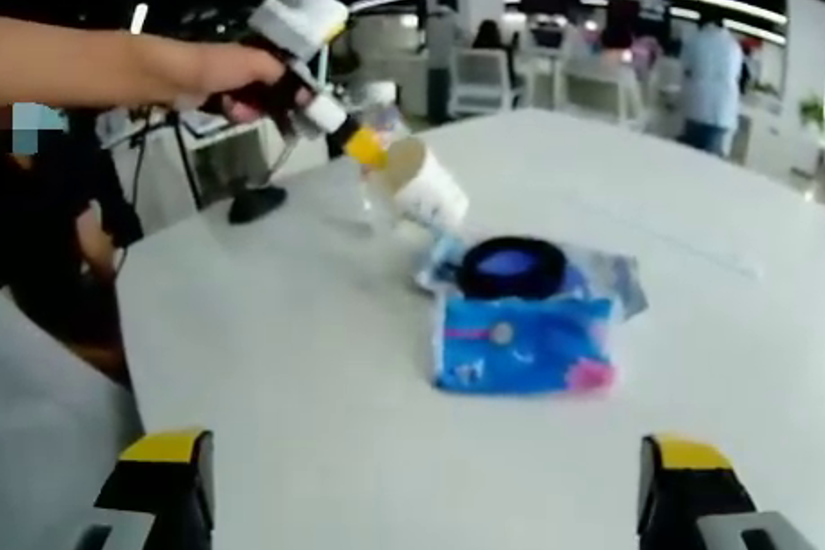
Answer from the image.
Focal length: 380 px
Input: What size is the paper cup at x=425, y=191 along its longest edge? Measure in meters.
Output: 0.097 meters or so.
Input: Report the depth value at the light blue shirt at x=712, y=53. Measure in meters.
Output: Depth: 1.572 meters.
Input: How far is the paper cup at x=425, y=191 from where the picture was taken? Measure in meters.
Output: Estimated at 0.321 meters.
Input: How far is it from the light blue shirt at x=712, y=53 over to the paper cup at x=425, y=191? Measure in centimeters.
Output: Estimated: 256.3 centimeters.
